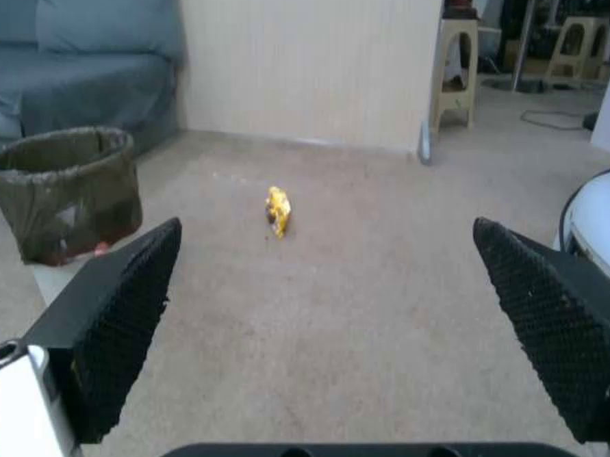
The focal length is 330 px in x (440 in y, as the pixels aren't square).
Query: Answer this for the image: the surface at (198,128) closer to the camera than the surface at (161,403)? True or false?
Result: False
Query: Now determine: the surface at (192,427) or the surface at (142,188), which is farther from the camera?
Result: surface at (142,188)
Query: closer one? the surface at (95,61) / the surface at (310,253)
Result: surface at (310,253)
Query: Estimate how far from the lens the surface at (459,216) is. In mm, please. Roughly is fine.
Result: 1078
